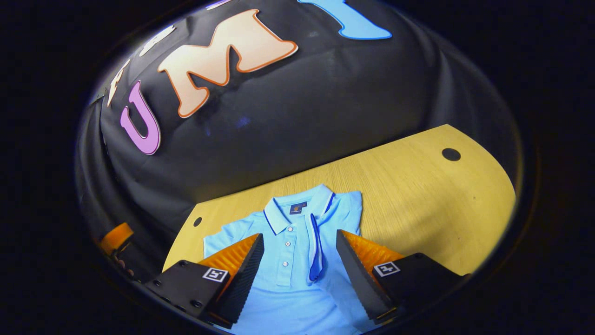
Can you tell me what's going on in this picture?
A two-jawed gripper with orange and black fingers is positioned over a light blue polo shirt on a wooden-looking table, with large colourful letters on a black backdrop behind it.

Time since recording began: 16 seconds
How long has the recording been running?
The recording has been running for 16 seconds.

Please compare the desk at pixel <418, 200> and pixel <267, 105> and say which is nearer to the camera. Tell me briefly.
The desk at pixel <418, 200>, by the look of it.

Estimate the camera's range to the shirt at pixel <298, 260>. I need it in centimetres. Tell me briefly.
Around 20.3 cm.

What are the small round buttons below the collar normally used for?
Fastening the neck opening

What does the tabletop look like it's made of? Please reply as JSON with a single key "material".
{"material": "wood or wood-effect laminate"}

